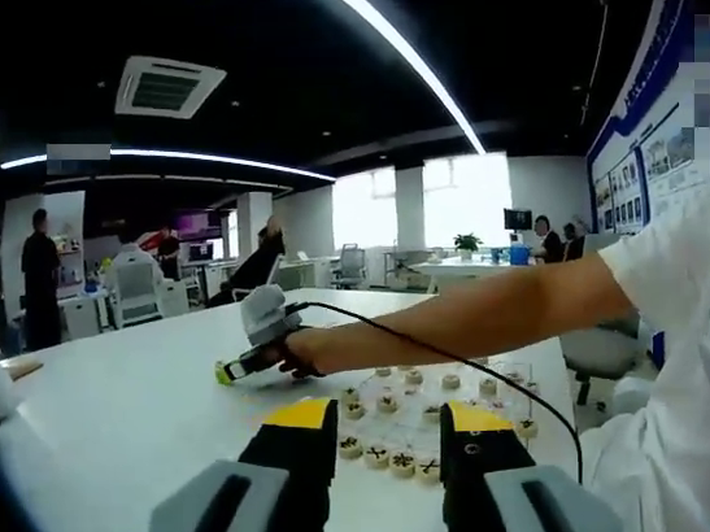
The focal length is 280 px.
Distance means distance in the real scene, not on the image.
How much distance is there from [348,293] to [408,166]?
15.275 ft

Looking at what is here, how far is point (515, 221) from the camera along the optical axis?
3.98 meters

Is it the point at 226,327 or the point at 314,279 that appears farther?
the point at 314,279

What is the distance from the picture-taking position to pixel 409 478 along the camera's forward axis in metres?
0.19

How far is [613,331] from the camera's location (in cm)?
83.8

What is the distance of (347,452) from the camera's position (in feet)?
0.75

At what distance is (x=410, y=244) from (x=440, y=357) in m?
5.07

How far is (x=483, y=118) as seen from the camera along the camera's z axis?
3.33 metres

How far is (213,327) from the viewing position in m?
0.74

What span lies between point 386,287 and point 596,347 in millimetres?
4256

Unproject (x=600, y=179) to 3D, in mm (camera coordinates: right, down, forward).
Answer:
(3515, -1338, 2650)

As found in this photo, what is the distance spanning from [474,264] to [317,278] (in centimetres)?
278.5

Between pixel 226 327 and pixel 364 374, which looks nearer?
pixel 364 374

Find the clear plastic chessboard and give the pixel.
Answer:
(508, 369)

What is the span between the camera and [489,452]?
6.2 centimetres

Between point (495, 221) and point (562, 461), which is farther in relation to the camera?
point (495, 221)

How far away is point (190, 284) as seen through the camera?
4118mm

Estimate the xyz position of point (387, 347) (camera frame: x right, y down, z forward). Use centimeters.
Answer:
(3.7, 9.4, 30.8)
